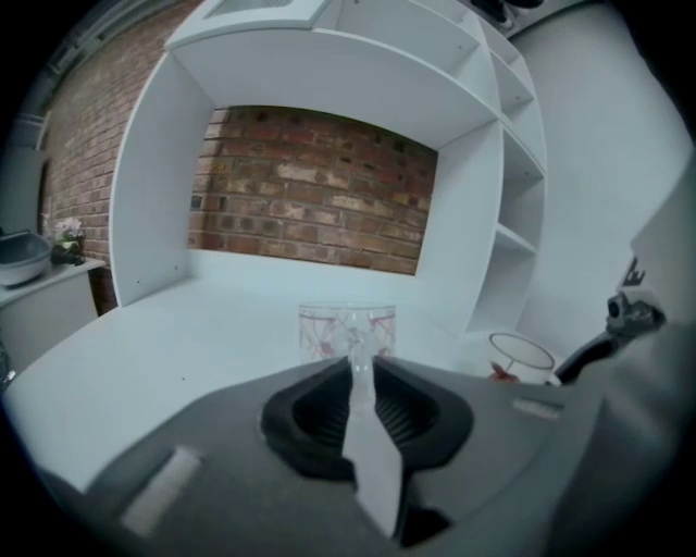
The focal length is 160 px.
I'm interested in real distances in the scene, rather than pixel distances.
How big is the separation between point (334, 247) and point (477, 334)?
46.8 cm

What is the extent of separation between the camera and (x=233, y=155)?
0.366m

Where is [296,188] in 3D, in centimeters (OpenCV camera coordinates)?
(-17.6, -26.1, 44.4)

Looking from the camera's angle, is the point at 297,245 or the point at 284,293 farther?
the point at 297,245

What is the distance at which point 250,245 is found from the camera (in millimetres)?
455

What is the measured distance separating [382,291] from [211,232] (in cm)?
57.1

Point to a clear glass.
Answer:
(327, 331)

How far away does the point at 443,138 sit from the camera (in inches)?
14.10

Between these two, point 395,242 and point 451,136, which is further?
point 395,242

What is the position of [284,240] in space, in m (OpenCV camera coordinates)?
(-0.218, -0.107, 0.477)

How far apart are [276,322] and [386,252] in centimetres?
41.9

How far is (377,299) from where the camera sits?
19.53 inches

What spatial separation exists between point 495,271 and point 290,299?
65.2 centimetres

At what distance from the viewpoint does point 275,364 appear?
0.181 m

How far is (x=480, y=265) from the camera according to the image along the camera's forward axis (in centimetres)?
29.1

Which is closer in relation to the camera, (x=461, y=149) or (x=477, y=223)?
(x=477, y=223)

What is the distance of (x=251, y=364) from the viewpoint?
0.557 ft

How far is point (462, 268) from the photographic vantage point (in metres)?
0.337
